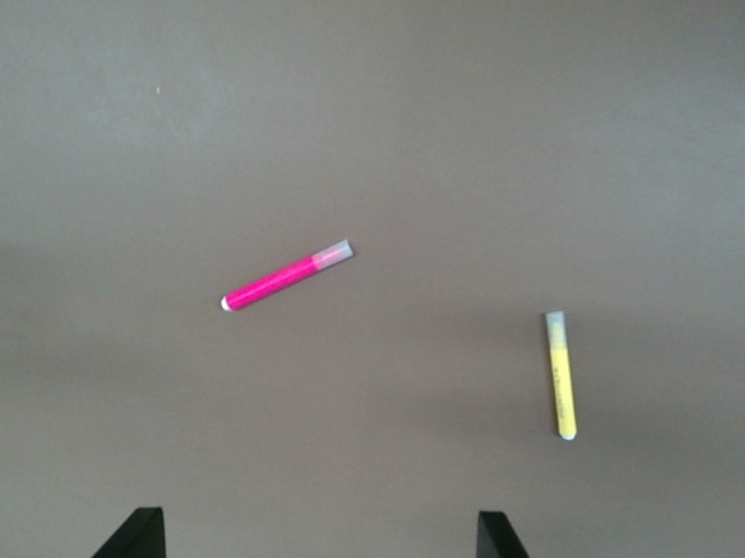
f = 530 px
In the frame, the magenta pen at pixel (332, 255) relative to the yellow pen at pixel (560, 369) is on the left.
Sliding the magenta pen at pixel (332, 255) over to the yellow pen at pixel (560, 369) would move it in the image in this vertical direction: down.
